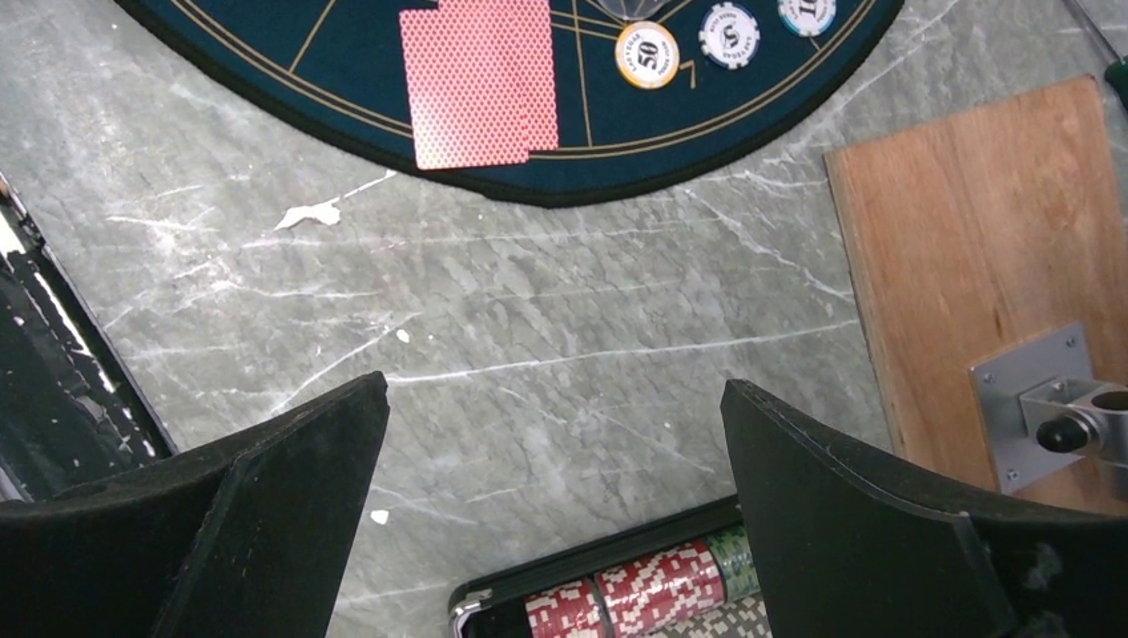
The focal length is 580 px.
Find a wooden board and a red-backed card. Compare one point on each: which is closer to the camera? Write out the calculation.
Wooden board: pixel (977, 198), depth: about 39.4 cm
Red-backed card: pixel (467, 103), depth: about 32.6 cm
Compare the depths: 32.6 < 39.4
Closer to the camera: red-backed card
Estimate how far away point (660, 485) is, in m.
0.371
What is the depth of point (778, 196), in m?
0.376
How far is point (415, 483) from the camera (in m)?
0.339
